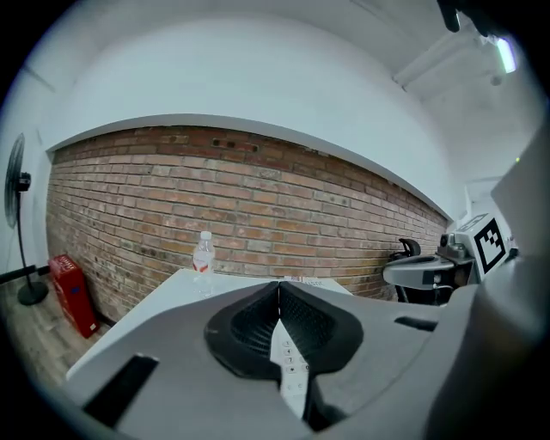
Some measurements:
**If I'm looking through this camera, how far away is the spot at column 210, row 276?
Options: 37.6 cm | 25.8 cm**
37.6 cm

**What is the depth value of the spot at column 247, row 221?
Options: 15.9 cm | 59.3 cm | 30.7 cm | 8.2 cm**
59.3 cm

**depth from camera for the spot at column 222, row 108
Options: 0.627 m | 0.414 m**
0.414 m

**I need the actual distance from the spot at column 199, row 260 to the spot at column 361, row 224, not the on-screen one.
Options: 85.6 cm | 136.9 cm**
85.6 cm

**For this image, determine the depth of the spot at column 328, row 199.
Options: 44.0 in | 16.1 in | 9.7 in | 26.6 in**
26.6 in

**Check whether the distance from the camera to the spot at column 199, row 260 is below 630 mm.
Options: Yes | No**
Yes

